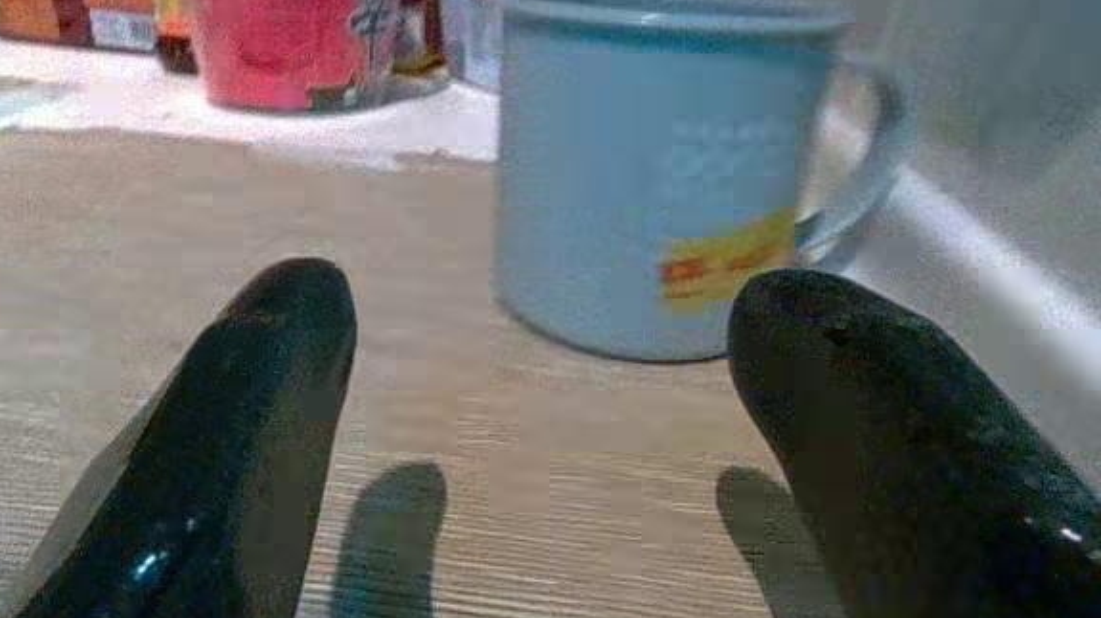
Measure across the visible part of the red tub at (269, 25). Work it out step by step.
True size ~ 10.4 cm
Opposite edges: (194, 22), (395, 31)
Apparent size = sqrt((395 - 194)**2 + (31 - 22)**2) = 201 px
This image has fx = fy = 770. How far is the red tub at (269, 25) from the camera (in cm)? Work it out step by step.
Depth = focal length * true size / apparent size = 770 * 10.4 / 201 = 39.8 cm
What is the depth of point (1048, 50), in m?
0.17
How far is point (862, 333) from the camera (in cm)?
7.8
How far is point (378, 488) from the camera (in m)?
0.14
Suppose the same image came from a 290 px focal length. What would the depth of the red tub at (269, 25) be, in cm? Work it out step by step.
Depth = focal length * true size / apparent size = 290 * 10.4 / 201 = 15.0 cm
